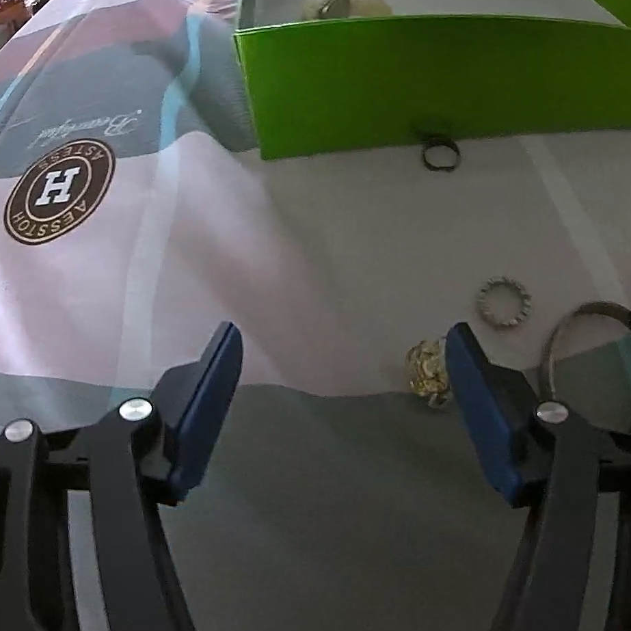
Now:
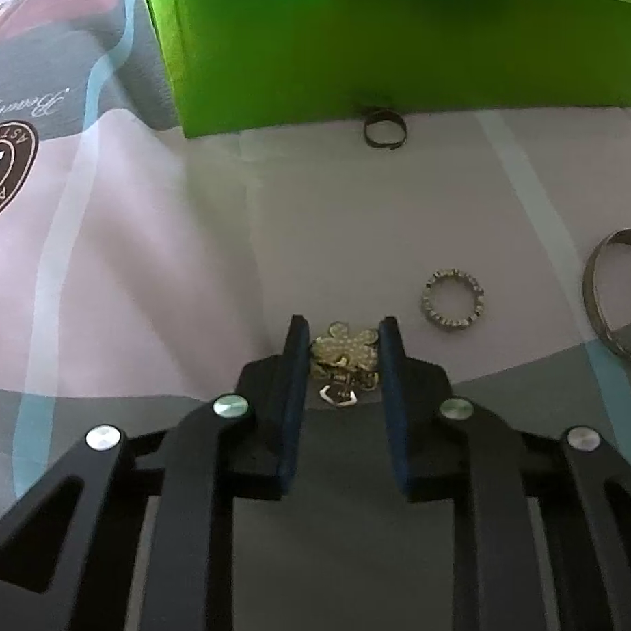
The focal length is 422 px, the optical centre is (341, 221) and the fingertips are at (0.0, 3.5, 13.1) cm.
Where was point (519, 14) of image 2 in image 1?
[559, 49]
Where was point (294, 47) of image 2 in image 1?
[363, 81]
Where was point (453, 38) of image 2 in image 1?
[500, 72]
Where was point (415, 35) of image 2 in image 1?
[467, 70]
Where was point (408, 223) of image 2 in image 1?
[464, 237]
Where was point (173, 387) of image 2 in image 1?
[269, 379]
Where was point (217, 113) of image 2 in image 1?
[292, 138]
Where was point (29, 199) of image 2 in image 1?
[111, 212]
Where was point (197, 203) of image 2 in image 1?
[281, 220]
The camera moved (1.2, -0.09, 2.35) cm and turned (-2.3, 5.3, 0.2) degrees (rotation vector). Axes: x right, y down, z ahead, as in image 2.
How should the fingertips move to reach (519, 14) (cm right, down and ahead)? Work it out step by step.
Same point in image 1: (559, 49)
Lens distortion: too large to triangulate
Depth ≈ 15.4 cm
Right of the camera ≈ 7.6 cm
Down from the camera ≈ -8.9 cm
From the fingertips = (right, down, depth) - fingertips = (7.6, -8.9, 15.4) - (0.0, 3.5, 13.1) = (7.6, -12.4, 2.3) cm
Between the fingers? no
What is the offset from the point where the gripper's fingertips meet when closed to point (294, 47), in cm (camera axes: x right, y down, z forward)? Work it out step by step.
Same point in image 1: (363, 81)
Lens distortion: too large to triangulate
Depth ≈ 15.3 cm
Right of the camera ≈ -1.8 cm
Down from the camera ≈ -6.8 cm
From the fingertips = (right, down, depth) - fingertips = (-1.8, -6.8, 15.3) - (0.0, 3.5, 13.1) = (-1.8, -10.3, 2.2) cm
Between the fingers? no
